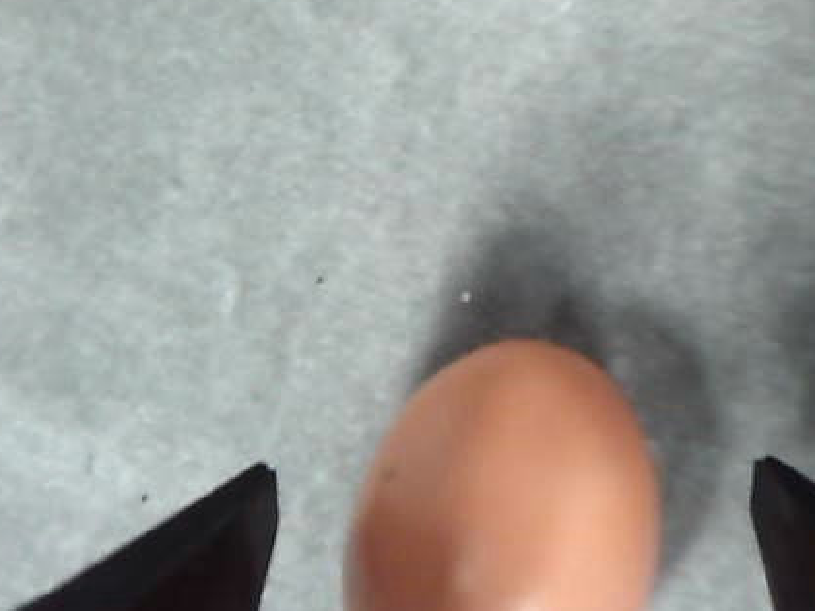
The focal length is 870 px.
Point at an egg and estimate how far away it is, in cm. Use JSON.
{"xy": [503, 544], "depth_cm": 11.0}
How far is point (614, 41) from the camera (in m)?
0.146
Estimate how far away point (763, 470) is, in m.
0.119
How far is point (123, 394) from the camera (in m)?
0.163
